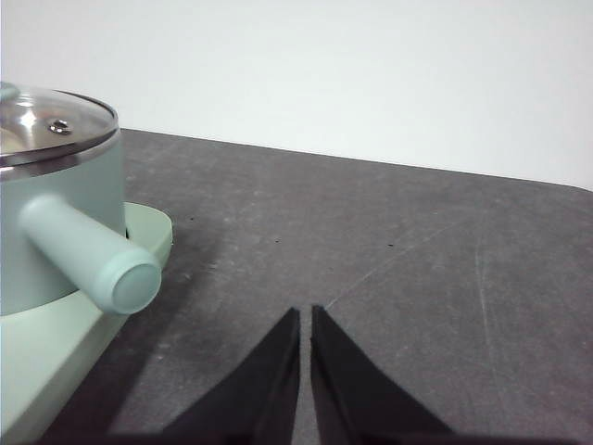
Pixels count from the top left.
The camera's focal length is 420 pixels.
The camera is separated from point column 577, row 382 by 31.2 cm.
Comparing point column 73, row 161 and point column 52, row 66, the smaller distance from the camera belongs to point column 73, row 161.
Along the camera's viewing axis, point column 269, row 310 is 34.6 cm out.
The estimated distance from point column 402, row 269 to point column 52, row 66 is 66.8 cm.
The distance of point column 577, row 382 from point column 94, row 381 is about 34.1 cm.
